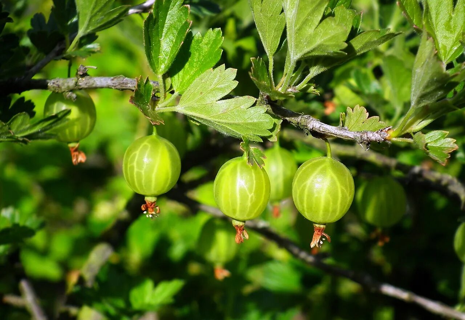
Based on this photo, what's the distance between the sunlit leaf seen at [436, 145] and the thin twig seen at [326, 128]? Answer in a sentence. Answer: distance from the sunlit leaf seen at [436, 145] to the thin twig seen at [326, 128] is roughly 1.1 inches
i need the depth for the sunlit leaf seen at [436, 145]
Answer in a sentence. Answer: The z-distance from the camera to the sunlit leaf seen at [436, 145] is 6.5 inches.
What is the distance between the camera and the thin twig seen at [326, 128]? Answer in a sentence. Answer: From where the picture was taken, the thin twig seen at [326, 128] is about 6.5 inches away.
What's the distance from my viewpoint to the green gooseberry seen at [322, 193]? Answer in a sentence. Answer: The green gooseberry seen at [322, 193] appears at a camera distance of 6.8 inches.
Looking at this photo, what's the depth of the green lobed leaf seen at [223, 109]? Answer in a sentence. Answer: The estimated depth of the green lobed leaf seen at [223, 109] from the camera is 6.7 inches.
